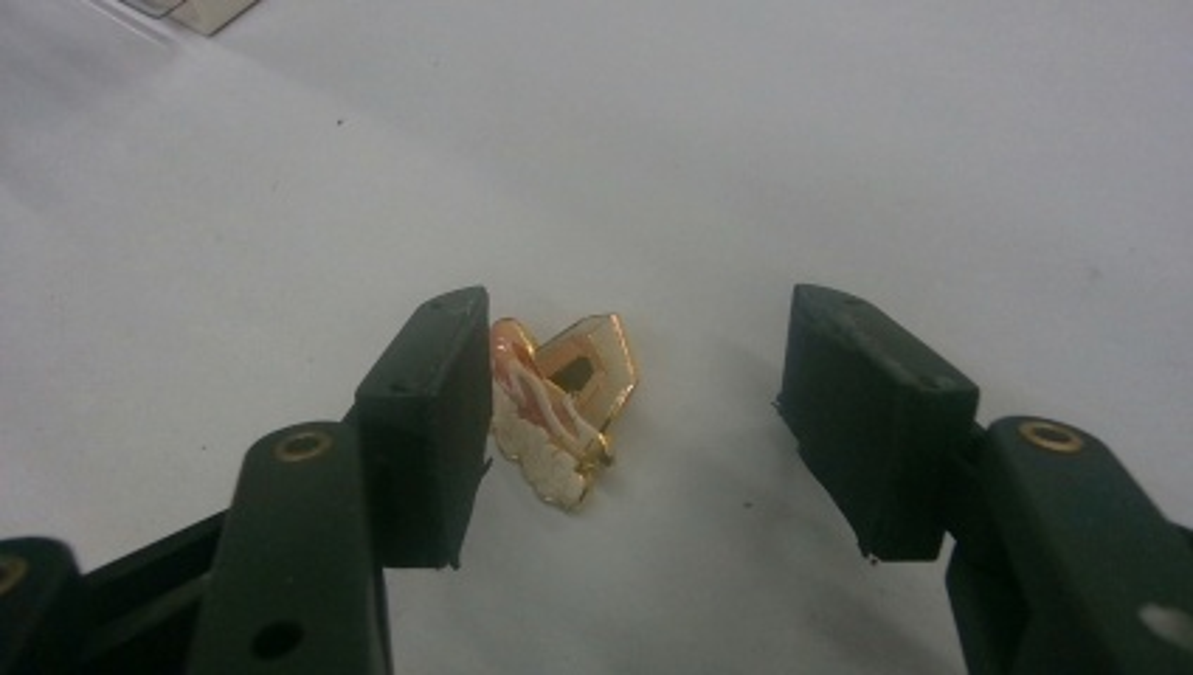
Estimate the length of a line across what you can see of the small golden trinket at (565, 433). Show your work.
Physical size ≈ 3.1 cm
Endpoints: (563, 334), (568, 511)
Apparent size = √((568 - 563)² + (511 - 334)²) = 177 px
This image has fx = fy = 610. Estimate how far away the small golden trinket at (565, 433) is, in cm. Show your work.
Distance from the camera = focal length × physical size / apparent size = 610 × 3.1 / 177 = 10.7 cm
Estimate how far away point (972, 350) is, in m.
0.115
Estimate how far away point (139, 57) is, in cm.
17.5
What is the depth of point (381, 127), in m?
0.154
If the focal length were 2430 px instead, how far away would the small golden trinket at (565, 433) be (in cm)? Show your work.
Distance from the camera = focal length × physical size / apparent size = 2430 × 3.1 / 177 = 42.6 cm
